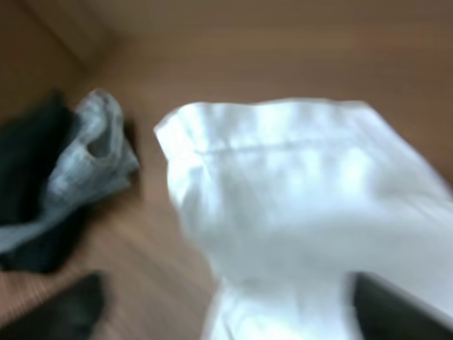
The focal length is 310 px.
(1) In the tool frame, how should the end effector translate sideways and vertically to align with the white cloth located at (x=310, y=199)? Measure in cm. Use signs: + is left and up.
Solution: -7, -7
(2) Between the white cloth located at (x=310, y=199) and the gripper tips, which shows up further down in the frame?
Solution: the gripper tips
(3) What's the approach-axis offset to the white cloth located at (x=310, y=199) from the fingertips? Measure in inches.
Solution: 7
